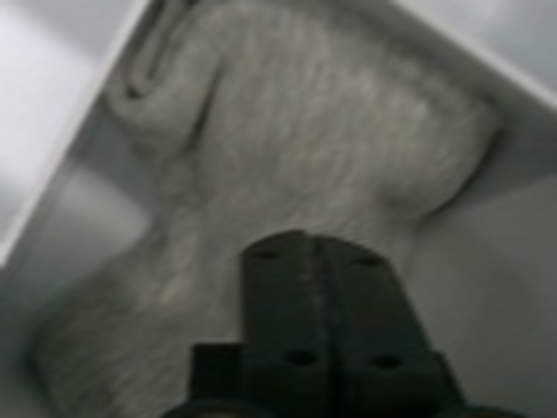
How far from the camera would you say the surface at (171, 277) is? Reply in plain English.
Somewhere near 14.2 cm.
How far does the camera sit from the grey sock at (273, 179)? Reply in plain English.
About 13.1 cm.
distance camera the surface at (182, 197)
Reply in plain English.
The depth is 14.1 cm.
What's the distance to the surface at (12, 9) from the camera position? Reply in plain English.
About 14.3 cm.
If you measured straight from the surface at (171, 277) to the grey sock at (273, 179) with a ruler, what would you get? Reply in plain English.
approx 2.6 cm
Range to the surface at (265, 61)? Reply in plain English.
That's 13.7 cm.
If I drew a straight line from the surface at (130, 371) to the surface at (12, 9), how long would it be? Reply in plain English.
I get 6.6 cm.
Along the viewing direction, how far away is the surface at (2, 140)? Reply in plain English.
I'd say 14.6 cm.
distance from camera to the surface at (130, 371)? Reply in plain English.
The camera is 14.1 cm from the surface at (130, 371).
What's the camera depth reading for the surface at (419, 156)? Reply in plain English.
13.4 cm from the camera.
